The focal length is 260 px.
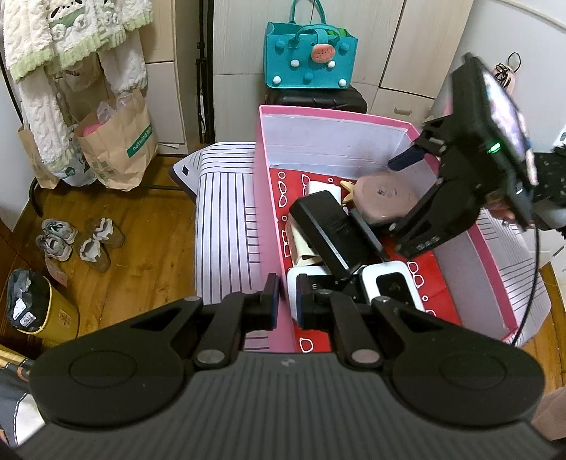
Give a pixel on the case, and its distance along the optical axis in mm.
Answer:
[385, 202], 295 mm

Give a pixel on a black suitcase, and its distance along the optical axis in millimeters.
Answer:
(318, 99), 837 millimeters

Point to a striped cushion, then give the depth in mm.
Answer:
(226, 212), 319 mm

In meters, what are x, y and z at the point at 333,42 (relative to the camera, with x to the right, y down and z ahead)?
(0.151, -0.565, 0.707)

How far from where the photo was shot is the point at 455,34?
0.796m

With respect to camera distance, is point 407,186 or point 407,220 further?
point 407,186

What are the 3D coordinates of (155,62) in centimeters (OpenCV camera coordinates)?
(-56.3, -67.4, 89.7)

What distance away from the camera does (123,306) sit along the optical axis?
2.715 feet

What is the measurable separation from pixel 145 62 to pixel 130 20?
0.309 meters

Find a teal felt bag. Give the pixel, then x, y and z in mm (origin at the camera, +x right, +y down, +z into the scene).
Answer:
(311,57), at (80, -505, 720)

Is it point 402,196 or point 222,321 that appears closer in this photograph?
point 222,321

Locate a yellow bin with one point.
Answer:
(35, 308)

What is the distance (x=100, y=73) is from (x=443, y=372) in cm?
134.9

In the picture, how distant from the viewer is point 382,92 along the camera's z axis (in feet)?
3.509

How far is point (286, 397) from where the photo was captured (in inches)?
1.85

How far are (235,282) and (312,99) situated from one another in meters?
0.747

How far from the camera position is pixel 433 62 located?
0.932 meters

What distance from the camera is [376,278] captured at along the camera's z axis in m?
0.250

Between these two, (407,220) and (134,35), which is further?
(134,35)

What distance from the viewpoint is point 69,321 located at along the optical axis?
0.653 metres

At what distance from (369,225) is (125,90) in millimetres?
1085

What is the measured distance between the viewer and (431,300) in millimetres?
253

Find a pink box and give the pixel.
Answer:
(269, 219)
